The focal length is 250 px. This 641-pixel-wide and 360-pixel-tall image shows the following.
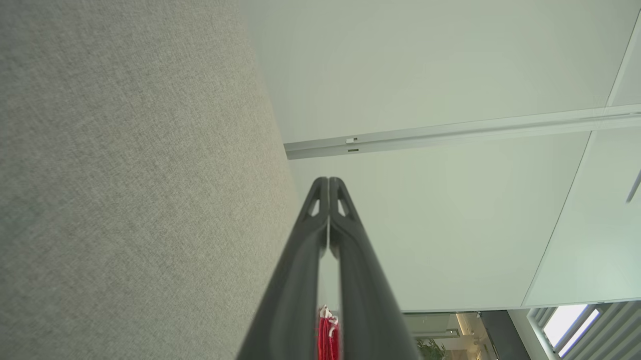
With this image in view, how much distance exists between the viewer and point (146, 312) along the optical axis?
0.159 m

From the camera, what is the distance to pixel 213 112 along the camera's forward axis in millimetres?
240

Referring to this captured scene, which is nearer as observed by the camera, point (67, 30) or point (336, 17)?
point (67, 30)

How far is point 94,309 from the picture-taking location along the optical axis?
0.130 metres

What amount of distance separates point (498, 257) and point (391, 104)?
0.787 metres

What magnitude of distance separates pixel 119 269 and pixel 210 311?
99 millimetres

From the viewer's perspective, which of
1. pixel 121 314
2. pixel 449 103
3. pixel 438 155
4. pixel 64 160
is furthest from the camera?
pixel 438 155

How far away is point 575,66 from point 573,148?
0.261m

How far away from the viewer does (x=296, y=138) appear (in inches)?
31.62

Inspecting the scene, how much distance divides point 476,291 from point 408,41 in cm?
108.9

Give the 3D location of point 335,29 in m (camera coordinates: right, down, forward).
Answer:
(0.041, -0.370, 0.626)

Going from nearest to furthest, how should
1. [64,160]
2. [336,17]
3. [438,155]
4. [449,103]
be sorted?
[64,160], [336,17], [449,103], [438,155]

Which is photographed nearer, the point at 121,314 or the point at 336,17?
the point at 121,314

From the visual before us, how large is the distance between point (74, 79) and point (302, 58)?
61.1 cm

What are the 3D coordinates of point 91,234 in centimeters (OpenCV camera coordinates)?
(-12.8, 3.5, 13.1)

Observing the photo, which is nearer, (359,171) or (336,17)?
(336,17)

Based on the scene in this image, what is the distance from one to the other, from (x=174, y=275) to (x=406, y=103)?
2.274 ft

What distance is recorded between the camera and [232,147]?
0.268m

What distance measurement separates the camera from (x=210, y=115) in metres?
0.236

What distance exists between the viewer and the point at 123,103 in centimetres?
15.3

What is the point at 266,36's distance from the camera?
651mm

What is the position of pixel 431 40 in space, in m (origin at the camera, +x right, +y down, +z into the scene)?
(0.286, -0.337, 0.611)

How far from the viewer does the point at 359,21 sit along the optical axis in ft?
1.999
